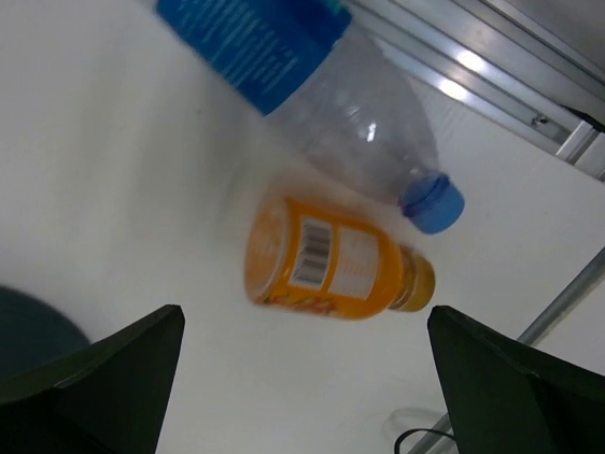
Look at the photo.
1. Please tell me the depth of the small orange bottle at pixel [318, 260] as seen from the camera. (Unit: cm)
21.9 centimetres
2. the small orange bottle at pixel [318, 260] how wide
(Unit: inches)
2.2 inches
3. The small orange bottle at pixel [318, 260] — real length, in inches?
4.8 inches
